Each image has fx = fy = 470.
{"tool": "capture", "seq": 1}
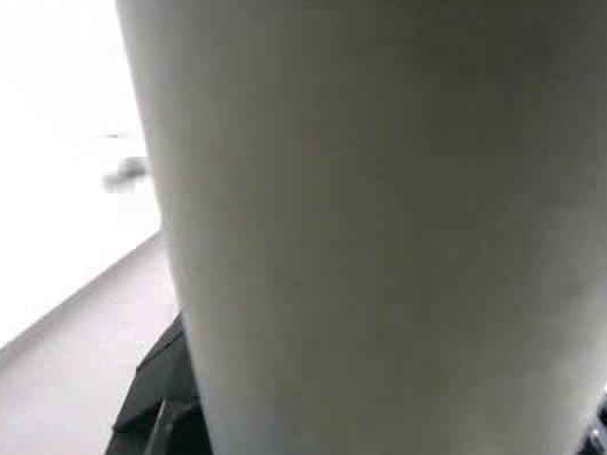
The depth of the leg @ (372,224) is 52 mm.
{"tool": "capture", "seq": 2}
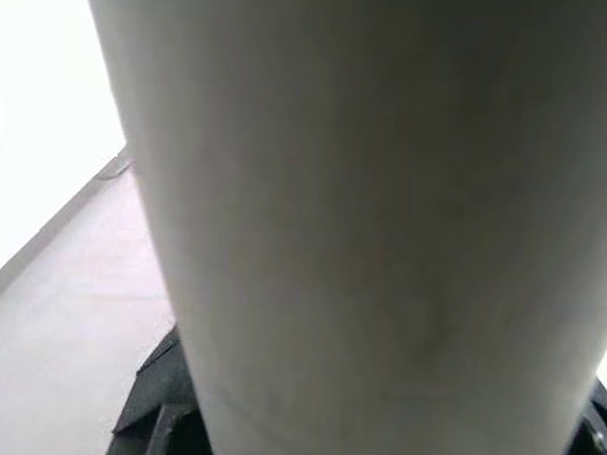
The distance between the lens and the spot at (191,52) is 49 mm.
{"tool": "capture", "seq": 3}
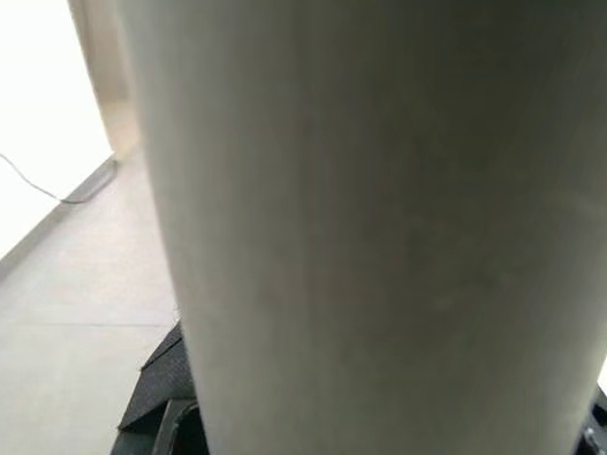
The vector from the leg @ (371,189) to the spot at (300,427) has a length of 34 mm.
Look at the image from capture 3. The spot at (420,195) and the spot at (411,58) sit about 14 mm from each other.
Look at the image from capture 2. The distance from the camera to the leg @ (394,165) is 50 mm.
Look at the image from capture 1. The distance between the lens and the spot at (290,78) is 48 mm.
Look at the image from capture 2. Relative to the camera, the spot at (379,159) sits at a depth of 50 mm.
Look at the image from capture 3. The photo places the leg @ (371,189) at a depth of 48 mm.
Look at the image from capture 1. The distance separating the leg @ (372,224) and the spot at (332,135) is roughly 11 mm.
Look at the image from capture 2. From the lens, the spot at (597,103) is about 49 mm away.
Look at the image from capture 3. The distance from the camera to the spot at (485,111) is 45 mm.
